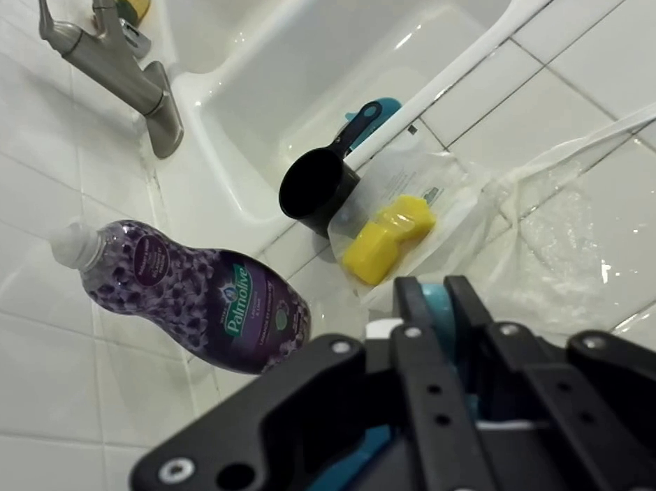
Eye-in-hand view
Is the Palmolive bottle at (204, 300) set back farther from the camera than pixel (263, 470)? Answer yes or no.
yes

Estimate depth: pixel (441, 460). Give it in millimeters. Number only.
76

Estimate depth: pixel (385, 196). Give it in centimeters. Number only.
47.9

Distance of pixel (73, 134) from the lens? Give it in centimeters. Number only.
71.1

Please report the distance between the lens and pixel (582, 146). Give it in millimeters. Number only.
405

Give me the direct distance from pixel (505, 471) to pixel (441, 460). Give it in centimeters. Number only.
1.5

